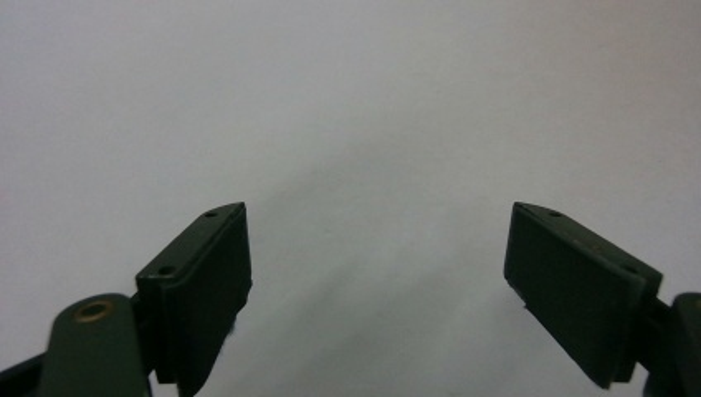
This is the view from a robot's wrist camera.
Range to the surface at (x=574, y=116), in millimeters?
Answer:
Depth: 153 mm.
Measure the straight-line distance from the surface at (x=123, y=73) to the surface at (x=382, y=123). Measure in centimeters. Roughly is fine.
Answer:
Estimated: 15 cm.
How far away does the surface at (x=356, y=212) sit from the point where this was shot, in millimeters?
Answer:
I'd estimate 143 mm.
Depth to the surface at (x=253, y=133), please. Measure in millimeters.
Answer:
About 167 mm from the camera.
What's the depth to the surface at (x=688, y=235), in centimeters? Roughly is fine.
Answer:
Somewhere near 12 cm.
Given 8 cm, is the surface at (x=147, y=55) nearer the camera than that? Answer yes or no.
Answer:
No.
